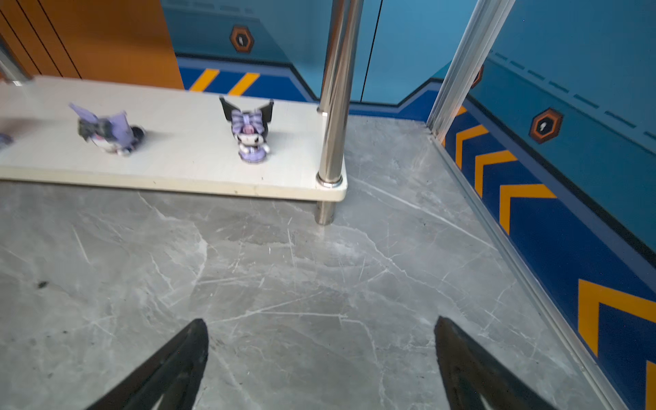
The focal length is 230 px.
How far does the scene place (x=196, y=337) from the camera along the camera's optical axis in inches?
3.40

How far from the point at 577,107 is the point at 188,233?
51.5 centimetres

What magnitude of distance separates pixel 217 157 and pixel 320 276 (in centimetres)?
17.5

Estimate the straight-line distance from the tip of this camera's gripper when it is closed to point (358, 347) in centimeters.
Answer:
14.6

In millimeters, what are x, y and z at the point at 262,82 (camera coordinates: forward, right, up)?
(504, -125, 237)

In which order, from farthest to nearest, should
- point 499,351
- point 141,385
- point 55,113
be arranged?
point 55,113 → point 499,351 → point 141,385

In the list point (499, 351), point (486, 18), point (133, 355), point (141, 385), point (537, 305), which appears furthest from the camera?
point (486, 18)

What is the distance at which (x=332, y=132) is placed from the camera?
21.7 cm

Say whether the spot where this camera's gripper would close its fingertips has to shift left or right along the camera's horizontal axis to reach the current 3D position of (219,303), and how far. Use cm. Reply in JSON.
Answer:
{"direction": "left", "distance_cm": 9.8}

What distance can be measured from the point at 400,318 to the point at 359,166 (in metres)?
0.233

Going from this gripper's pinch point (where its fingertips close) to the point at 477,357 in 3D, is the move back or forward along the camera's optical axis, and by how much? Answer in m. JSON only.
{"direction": "back", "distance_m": 0.024}

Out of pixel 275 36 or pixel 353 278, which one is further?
pixel 275 36

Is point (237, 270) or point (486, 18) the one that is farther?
point (486, 18)

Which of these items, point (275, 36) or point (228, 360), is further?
point (275, 36)

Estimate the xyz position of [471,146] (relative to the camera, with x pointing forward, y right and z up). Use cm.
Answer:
(47.8, 31.4, 10.1)

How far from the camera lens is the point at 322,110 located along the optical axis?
1.211 feet

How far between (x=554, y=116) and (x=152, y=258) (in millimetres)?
545

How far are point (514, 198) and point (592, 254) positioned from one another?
0.118 meters

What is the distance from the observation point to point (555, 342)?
0.234 metres

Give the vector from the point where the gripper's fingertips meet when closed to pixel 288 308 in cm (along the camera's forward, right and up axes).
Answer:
(13.4, -3.1, -5.2)

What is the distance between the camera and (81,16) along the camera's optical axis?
0.413 metres

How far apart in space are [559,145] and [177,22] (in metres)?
0.651

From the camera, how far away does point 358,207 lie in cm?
33.0

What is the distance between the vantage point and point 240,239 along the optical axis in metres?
0.274

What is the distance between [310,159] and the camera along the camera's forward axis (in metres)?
0.283

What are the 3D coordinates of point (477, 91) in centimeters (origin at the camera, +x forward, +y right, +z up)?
(46.8, 32.1, 20.3)

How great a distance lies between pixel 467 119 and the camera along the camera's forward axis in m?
0.492
